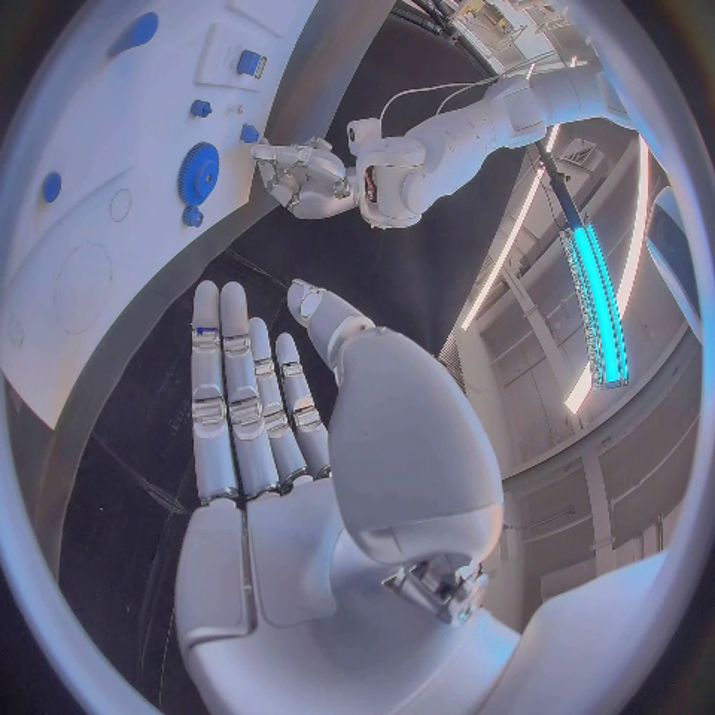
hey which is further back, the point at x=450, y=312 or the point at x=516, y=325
point at x=516, y=325
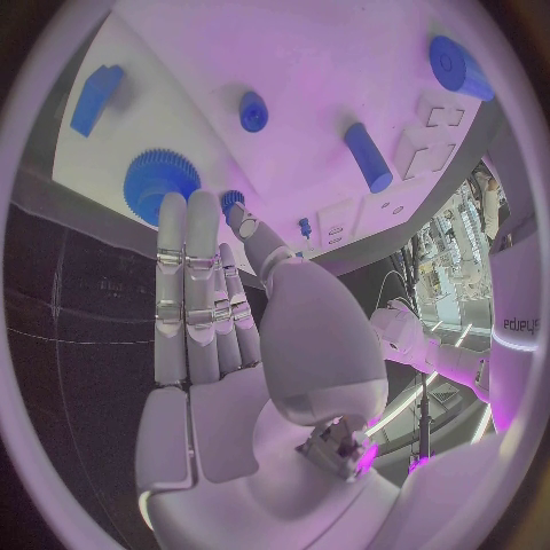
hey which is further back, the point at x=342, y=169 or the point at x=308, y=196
point at x=308, y=196
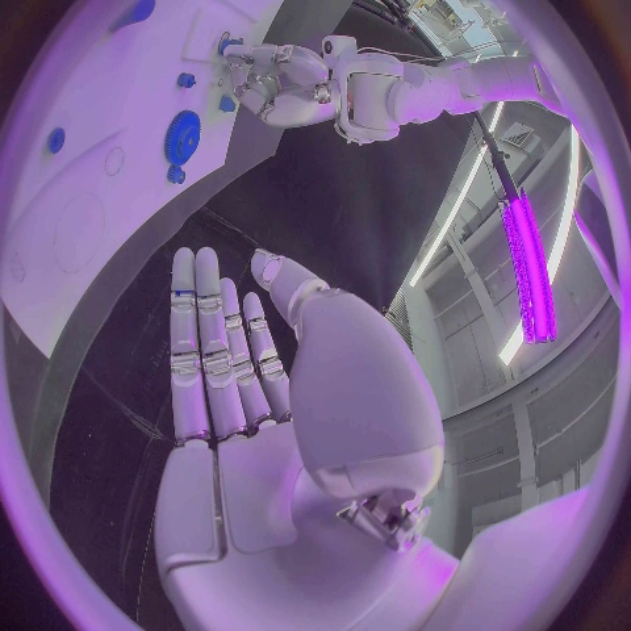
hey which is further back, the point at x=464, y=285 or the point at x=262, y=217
point at x=464, y=285
